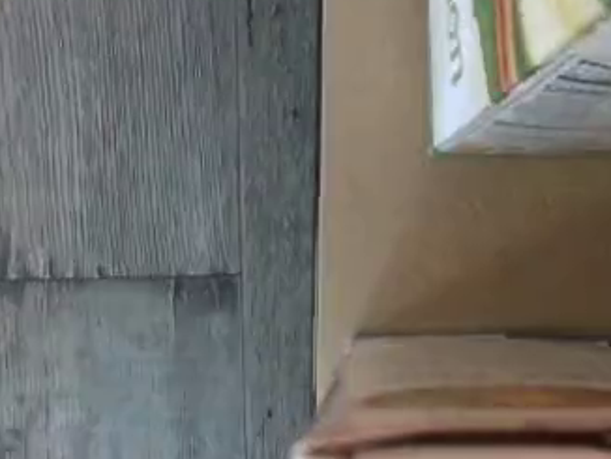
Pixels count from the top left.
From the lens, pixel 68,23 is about 382 mm away.
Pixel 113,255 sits 376 mm from the camera.
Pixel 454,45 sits 250 mm from the camera.
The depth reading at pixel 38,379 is 374 mm.
